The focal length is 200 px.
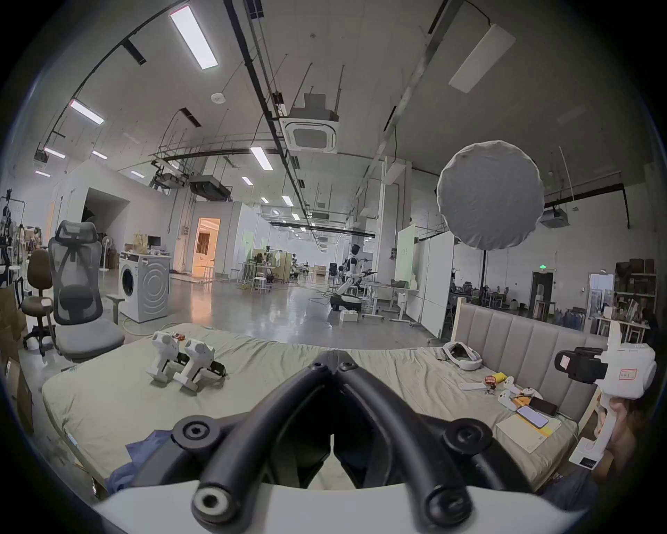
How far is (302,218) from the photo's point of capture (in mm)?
7856

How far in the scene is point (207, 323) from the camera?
2396 millimetres

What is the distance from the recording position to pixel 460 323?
1195mm

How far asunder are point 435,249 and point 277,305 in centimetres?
357.0

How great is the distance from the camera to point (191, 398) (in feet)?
1.505

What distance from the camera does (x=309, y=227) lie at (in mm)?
7533

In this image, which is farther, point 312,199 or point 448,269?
point 312,199

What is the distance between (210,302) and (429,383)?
13.603 ft

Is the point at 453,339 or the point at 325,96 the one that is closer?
the point at 453,339

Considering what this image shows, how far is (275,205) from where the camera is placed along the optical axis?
7872 mm

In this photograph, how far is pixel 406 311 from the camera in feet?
14.914

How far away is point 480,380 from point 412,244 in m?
3.718

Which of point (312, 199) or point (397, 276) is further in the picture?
point (312, 199)

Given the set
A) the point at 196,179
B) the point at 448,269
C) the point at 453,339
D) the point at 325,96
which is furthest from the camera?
the point at 196,179

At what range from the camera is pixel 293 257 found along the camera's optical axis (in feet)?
23.930

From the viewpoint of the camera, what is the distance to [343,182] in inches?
317.15

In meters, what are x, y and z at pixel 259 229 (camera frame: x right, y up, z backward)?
(-2.995, 1.575, -7.546)

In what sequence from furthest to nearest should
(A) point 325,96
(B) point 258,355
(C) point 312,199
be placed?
(C) point 312,199 > (A) point 325,96 > (B) point 258,355

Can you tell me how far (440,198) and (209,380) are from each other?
1680 millimetres

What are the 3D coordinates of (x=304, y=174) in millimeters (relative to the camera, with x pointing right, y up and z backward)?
(-1237, 4060, -7918)

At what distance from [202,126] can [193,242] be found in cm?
434.5

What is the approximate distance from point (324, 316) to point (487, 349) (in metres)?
3.321

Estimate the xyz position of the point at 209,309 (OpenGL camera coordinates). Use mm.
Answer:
(-2274, -753, -3119)
